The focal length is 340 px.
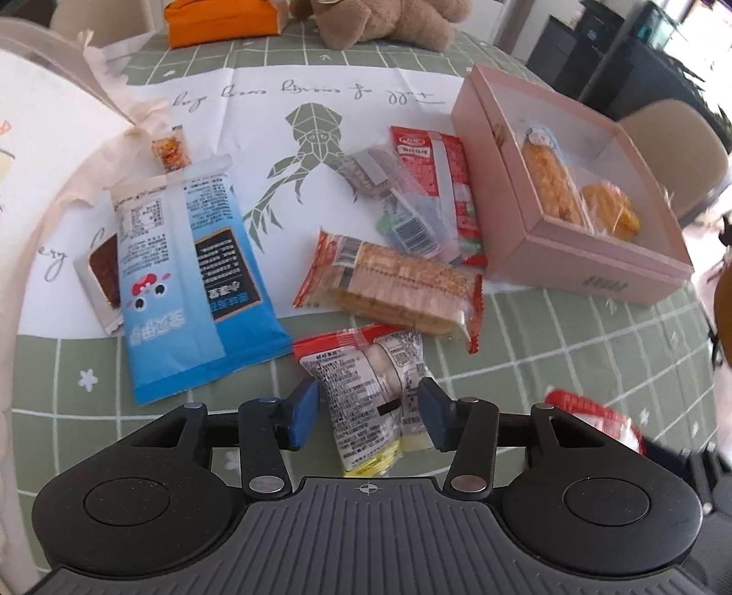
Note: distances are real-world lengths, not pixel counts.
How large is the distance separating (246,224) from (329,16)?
30.9 cm

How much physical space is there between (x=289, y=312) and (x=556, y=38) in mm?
2371

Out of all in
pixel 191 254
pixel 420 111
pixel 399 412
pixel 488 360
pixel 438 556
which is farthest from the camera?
pixel 420 111

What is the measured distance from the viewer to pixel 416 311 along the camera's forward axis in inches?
7.13

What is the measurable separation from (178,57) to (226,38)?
70 millimetres

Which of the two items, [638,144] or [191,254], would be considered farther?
[638,144]

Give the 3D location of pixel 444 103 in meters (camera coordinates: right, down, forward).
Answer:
(0.084, -0.214, 0.316)

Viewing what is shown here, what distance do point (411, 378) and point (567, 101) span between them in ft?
1.082

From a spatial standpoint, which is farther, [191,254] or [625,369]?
[625,369]

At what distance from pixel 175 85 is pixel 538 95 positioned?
38.3 centimetres

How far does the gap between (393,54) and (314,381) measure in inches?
16.62

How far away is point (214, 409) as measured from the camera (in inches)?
6.32

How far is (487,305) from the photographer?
0.216 meters

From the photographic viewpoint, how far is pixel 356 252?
7.48 inches

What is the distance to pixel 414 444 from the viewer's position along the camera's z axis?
0.473ft

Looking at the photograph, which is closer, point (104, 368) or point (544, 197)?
point (104, 368)

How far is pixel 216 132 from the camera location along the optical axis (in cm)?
24.5

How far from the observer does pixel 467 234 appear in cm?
22.7

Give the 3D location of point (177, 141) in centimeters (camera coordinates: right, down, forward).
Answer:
(-14.7, -12.5, 21.5)

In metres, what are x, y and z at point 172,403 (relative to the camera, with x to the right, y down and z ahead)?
(-0.104, 0.054, 0.156)

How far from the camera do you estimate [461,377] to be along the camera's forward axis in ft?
0.629

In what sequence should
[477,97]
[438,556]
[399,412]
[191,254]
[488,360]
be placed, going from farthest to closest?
[477,97] > [488,360] > [191,254] > [399,412] > [438,556]

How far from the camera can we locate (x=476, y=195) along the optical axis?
0.793ft
